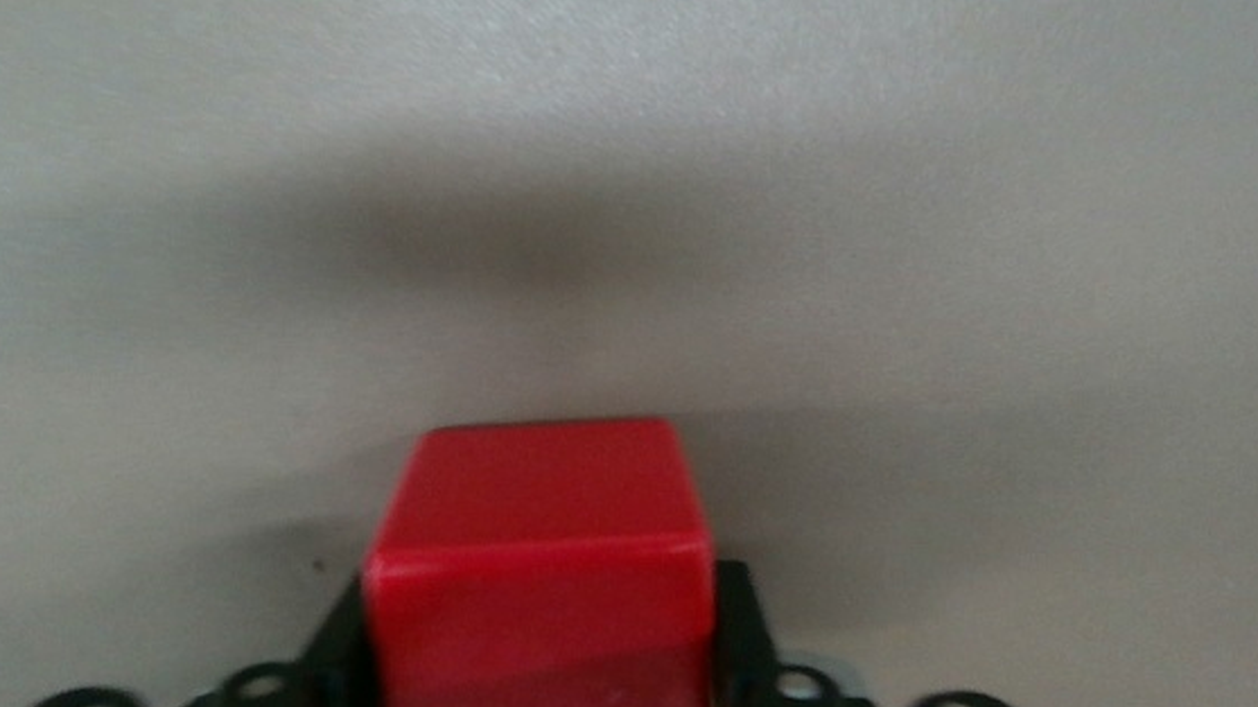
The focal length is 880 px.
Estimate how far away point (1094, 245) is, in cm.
16.5
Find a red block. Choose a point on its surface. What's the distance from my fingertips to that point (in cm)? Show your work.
Where the fingertips would meet: pixel (555, 605), depth ≈ 16.4 cm
Red block: pixel (540, 563), depth ≈ 12.6 cm
Forward = object depth - fingertip depth = 12.6 - 16.4 = -3.8 cm
Right of the fingertips ≈ 0.0 cm
Down from the fingertips ≈ -2.1 cm
Distance = sqrt(forward^2 + right^2 + down^2) = sqrt((-3.8)^2 + 0.0^2 + (-2.1)^2) = 4.3 cm
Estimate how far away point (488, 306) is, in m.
0.161
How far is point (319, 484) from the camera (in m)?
0.167
